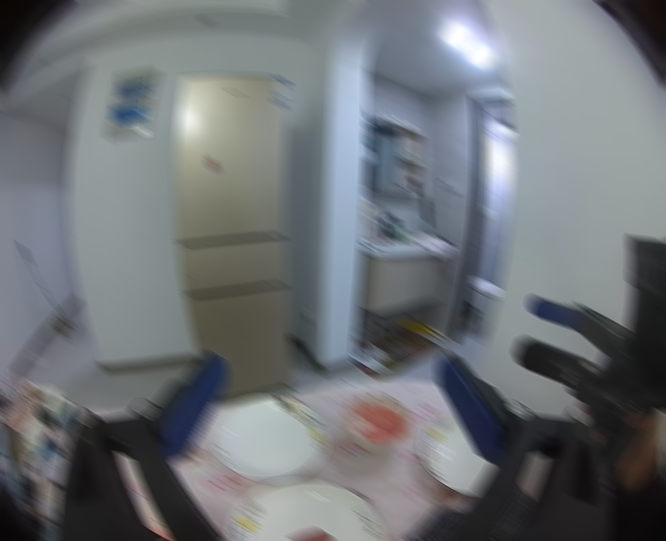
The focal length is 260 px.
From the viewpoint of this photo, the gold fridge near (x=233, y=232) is 110.8cm away.
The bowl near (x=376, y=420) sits 45.1cm from the camera.
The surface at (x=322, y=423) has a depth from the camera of 42.2cm.
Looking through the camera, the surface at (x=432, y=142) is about 201.3cm away.
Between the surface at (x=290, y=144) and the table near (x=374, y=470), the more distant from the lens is the surface at (x=290, y=144).
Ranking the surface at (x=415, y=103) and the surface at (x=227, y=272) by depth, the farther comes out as the surface at (x=415, y=103).
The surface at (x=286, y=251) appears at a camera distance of 182.6cm.
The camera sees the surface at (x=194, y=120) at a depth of 85.5cm.
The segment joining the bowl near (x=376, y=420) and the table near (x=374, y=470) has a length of 11.6cm.
